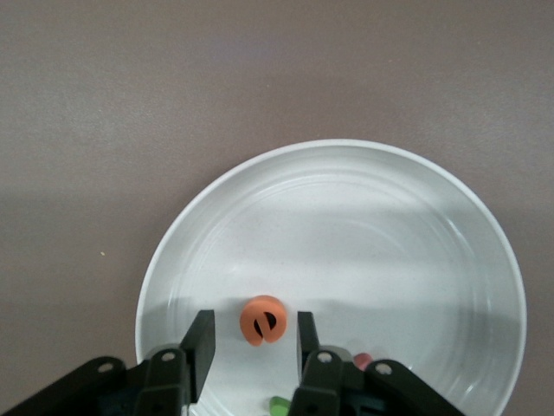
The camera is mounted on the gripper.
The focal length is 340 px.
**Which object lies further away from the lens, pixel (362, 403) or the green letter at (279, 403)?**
green letter at (279, 403)

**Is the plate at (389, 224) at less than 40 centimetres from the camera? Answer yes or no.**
yes

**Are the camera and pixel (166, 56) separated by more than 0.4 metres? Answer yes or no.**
no

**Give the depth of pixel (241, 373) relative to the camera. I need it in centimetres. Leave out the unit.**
18.9

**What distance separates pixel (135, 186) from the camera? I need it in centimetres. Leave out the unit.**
18.1

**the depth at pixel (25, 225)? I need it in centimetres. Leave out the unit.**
18.1

